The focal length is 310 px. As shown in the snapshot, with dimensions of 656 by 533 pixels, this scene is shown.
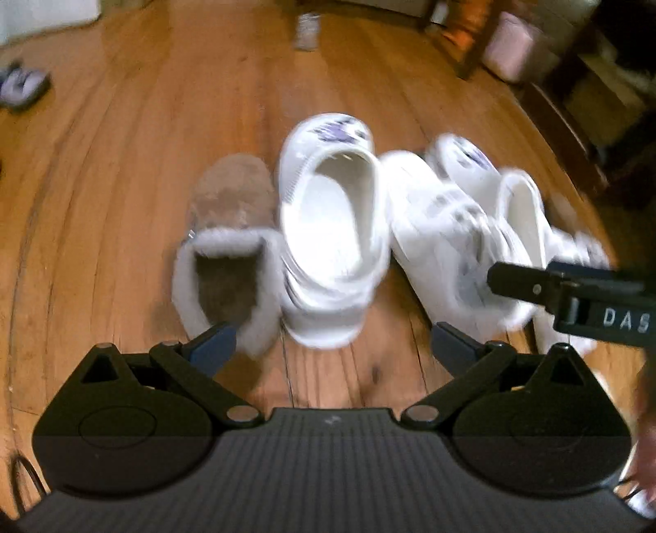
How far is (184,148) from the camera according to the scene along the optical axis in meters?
0.341

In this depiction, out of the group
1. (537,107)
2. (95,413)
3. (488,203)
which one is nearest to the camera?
(95,413)

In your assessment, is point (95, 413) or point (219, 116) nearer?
point (95, 413)

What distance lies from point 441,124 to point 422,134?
0.069 m

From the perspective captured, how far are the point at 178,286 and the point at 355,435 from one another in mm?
184

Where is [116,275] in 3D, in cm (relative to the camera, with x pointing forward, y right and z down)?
(25.8, -22.6, 1.9)

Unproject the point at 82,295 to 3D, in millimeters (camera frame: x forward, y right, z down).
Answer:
(239, -266, 40)

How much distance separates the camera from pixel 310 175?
24.8 centimetres

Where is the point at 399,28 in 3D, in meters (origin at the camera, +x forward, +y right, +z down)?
(0.684, 0.192, -0.664)

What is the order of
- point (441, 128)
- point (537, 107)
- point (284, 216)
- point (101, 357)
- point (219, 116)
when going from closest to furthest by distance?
point (101, 357) → point (284, 216) → point (219, 116) → point (441, 128) → point (537, 107)

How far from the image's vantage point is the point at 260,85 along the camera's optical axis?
1.385 feet

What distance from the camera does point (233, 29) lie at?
1.628 ft

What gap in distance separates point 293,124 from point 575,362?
1.365 feet

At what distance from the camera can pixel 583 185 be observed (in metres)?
0.516

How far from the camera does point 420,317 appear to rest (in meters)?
0.318

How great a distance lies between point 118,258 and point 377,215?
0.269 m

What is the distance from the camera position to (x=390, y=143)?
1.399 ft

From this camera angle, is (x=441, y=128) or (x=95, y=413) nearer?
(x=95, y=413)

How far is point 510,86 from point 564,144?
0.974 feet

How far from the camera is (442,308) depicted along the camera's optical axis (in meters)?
0.272

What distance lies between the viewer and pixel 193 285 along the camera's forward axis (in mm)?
200

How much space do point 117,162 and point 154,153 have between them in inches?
2.14

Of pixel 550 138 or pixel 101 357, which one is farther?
pixel 550 138
